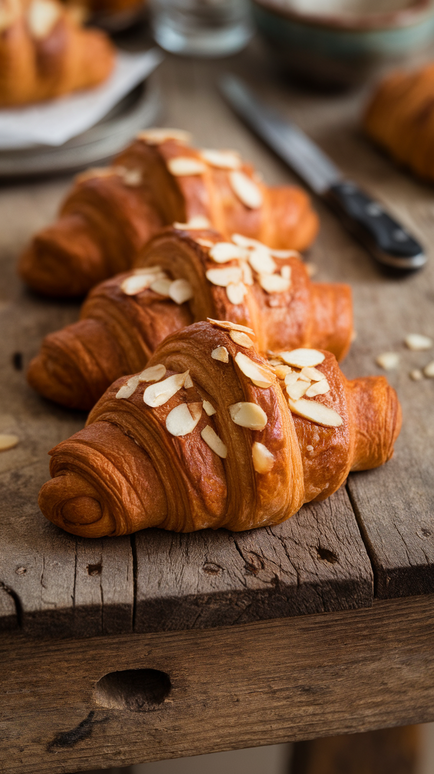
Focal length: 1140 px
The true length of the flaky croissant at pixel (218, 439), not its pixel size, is 14.0 cm.
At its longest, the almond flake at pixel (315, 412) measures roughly 2.2 cm.
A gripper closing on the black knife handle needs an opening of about 2.1 cm.
